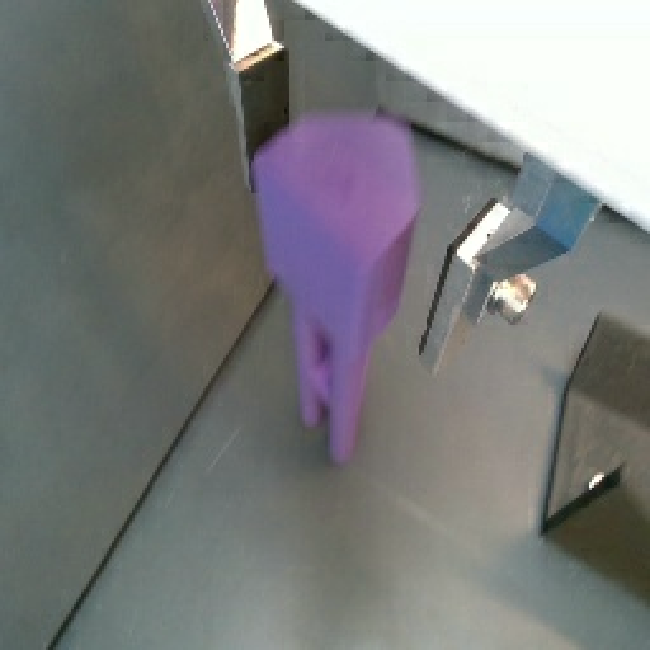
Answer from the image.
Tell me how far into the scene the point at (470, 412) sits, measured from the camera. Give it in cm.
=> I'd say 26.0 cm.
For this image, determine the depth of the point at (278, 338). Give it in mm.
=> I'd estimate 285 mm.
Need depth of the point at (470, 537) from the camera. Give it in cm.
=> I'd say 22.7 cm.
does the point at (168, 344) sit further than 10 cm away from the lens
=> yes
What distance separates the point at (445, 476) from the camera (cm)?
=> I'd say 24.2 cm.
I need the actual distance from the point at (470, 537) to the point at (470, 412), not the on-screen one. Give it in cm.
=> Roughly 6.0 cm in a straight line.
